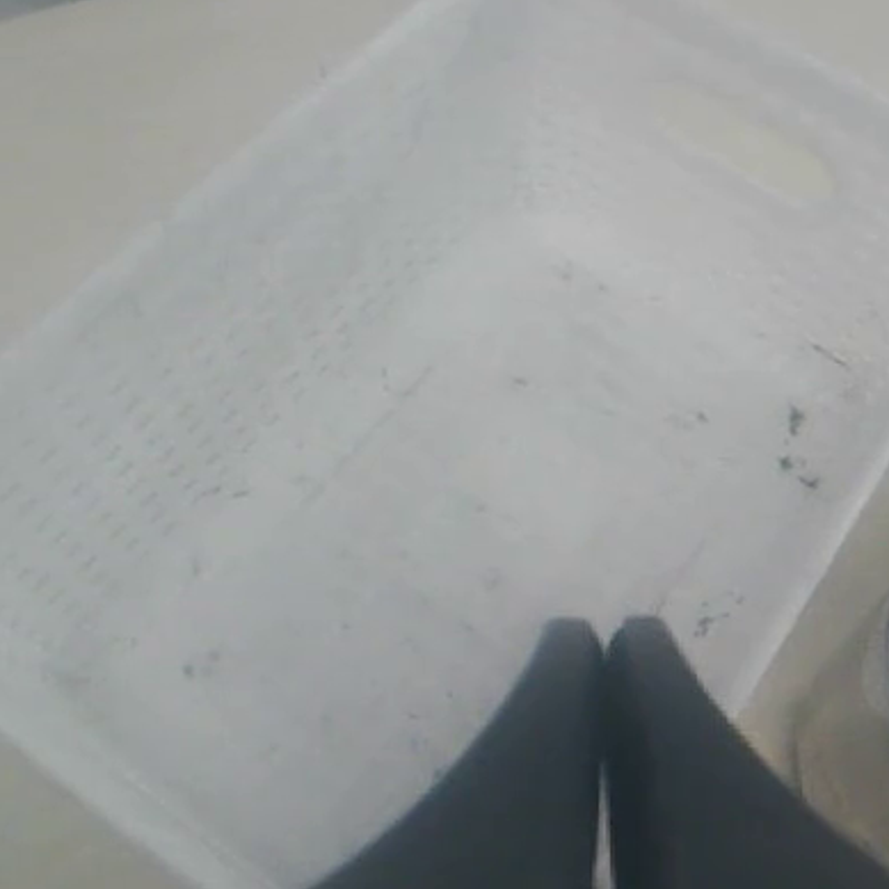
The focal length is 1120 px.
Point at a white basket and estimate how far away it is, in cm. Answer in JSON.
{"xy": [574, 314], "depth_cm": 33.2}
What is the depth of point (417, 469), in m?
0.303
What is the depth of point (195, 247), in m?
0.238
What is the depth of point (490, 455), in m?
0.307
